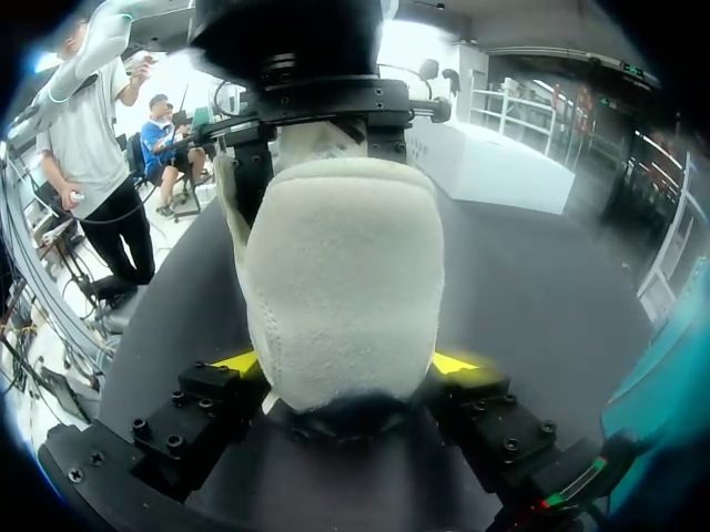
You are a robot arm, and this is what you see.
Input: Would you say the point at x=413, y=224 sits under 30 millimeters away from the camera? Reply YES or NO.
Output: NO
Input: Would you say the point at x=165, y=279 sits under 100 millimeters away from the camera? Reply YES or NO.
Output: NO
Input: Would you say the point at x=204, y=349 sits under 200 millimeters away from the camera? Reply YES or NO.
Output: YES
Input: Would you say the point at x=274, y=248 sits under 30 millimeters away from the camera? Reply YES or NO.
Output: NO
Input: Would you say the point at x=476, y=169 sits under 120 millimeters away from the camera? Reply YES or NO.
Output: NO
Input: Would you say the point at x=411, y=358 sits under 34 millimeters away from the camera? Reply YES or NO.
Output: NO
